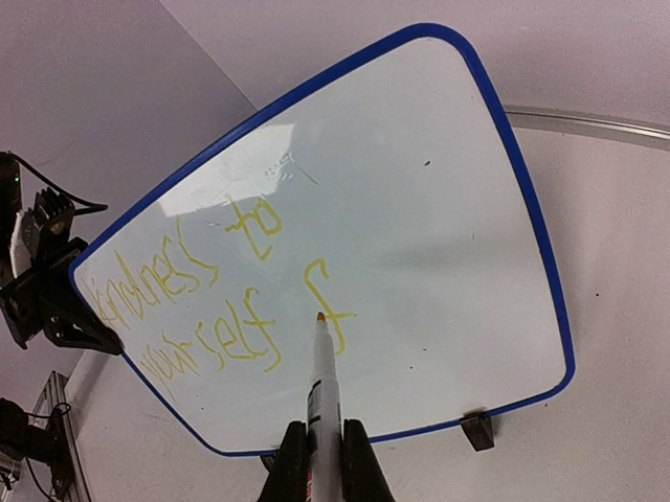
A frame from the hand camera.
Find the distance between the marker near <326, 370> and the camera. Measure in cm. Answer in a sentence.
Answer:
The marker near <326, 370> has a depth from the camera of 11.5 cm.
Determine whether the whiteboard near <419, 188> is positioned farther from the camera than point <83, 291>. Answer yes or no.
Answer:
no
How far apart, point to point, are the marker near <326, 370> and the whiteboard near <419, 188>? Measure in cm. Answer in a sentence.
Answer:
The segment joining the marker near <326, 370> and the whiteboard near <419, 188> has a length of 8.6 cm.
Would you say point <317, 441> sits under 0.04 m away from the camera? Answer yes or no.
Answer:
no
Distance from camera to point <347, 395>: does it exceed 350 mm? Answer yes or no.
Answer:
no
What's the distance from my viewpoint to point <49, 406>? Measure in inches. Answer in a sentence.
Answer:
The distance from the camera to point <49, 406> is 22.0 in.
